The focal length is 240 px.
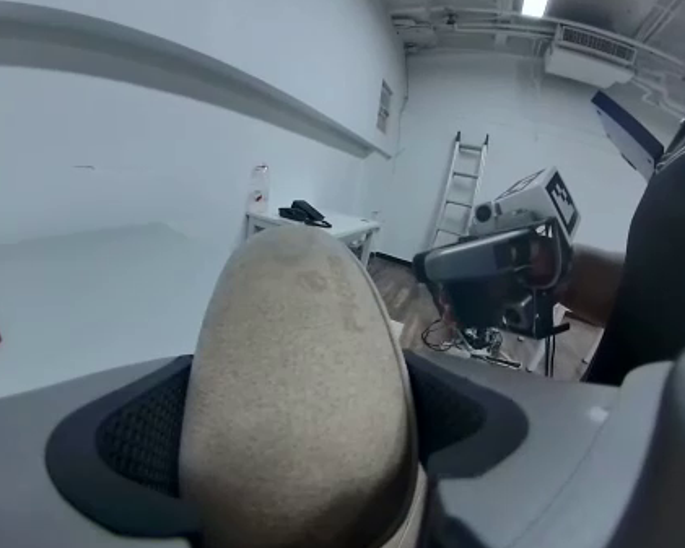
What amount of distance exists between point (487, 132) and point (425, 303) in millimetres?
2139

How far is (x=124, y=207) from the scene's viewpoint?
0.668 meters

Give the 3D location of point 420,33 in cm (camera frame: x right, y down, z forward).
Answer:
(100.8, -268.2, 200.7)

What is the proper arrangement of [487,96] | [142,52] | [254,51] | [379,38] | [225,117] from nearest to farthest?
[142,52], [254,51], [225,117], [379,38], [487,96]

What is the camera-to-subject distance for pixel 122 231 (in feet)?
2.106

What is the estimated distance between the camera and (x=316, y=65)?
113.6 cm

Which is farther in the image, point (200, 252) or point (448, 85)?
point (448, 85)

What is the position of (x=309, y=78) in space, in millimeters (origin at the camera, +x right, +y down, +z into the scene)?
(-155, -1104, 1126)

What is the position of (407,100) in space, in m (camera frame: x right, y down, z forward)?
(0.907, -2.202, 2.690)

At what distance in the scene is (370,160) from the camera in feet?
8.223

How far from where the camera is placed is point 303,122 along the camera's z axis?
1412 millimetres

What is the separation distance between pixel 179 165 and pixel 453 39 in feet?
11.144

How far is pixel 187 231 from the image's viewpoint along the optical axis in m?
0.967

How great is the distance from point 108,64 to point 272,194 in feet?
3.517

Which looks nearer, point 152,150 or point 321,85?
point 152,150

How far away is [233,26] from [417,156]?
2672 millimetres

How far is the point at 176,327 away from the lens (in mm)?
350

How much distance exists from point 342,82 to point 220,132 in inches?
40.80

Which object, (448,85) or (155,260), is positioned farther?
(448,85)

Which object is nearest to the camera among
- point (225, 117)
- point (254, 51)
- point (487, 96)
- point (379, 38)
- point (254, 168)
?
point (254, 51)

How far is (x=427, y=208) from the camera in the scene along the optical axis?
117.03 inches

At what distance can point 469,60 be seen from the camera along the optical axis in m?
2.256

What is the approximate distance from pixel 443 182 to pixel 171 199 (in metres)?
2.904
